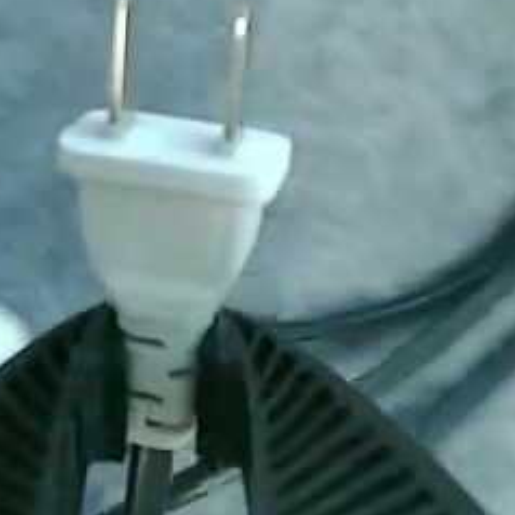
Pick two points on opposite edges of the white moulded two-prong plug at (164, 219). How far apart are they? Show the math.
True size ≈ 2.2 cm
Edge pixels: (79, 190), (251, 250)
Apparent size = √((251 - 79)² + (250 - 190)²) = 182 px
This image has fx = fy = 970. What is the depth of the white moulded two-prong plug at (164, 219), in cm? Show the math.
Depth = focal length × true size / apparent size = 970 × 2.2 / 182 = 11.7 cm
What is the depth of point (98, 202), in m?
0.12
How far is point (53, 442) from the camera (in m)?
0.10
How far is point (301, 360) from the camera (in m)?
0.11
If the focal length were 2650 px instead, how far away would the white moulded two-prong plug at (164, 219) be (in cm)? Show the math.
Depth = focal length × true size / apparent size = 2650 × 2.2 / 182 = 32.0 cm
